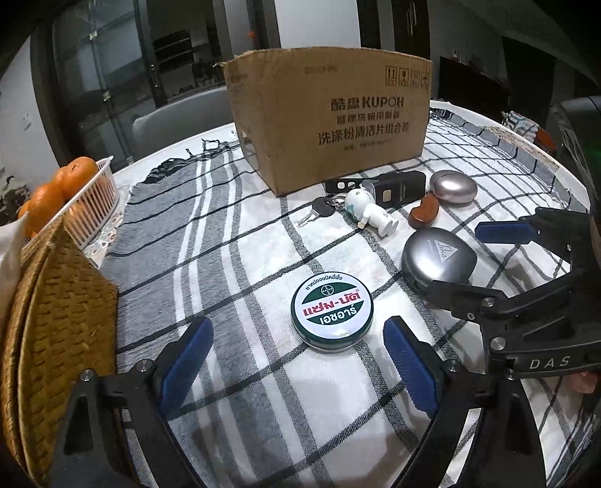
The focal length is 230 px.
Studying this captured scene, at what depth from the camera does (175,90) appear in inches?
90.92

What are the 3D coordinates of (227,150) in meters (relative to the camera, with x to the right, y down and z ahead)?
(-0.122, -0.183, 0.361)

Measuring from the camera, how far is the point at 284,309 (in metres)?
0.149

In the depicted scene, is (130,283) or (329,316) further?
(130,283)

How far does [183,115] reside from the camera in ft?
1.595

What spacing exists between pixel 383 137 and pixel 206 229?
0.222 metres

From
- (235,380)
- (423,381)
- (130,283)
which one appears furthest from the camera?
(130,283)

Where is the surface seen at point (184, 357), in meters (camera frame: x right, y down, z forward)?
(-0.045, 0.040, 0.077)

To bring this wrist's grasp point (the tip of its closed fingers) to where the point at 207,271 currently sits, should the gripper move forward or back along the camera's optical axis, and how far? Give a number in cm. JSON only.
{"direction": "forward", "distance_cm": 4.8}

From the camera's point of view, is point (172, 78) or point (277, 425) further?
point (172, 78)

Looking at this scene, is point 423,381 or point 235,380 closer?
point 423,381

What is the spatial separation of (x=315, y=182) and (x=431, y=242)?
0.469 feet

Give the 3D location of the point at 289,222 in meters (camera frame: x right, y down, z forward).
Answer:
(-0.007, -0.030, 0.208)

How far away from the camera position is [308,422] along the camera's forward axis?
0.099 m

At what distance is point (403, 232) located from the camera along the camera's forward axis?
0.185 meters

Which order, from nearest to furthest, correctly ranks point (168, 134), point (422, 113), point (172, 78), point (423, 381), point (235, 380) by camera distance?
point (423, 381)
point (235, 380)
point (422, 113)
point (168, 134)
point (172, 78)

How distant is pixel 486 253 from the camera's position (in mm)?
157

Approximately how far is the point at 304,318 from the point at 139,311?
14.1 centimetres

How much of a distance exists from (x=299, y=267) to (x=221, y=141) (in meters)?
0.373

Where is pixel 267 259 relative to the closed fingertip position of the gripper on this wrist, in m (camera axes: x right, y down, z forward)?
(-0.023, -0.031, 0.050)

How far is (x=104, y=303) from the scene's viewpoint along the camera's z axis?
141 millimetres

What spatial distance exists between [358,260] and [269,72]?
0.168 metres

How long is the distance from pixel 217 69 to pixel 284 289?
3593mm

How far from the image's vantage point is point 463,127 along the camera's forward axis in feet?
1.383

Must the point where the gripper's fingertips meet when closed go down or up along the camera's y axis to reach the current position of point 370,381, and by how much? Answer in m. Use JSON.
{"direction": "down", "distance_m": 0.035}

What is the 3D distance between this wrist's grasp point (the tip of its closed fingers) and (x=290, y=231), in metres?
0.088

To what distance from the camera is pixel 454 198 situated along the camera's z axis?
19.2cm
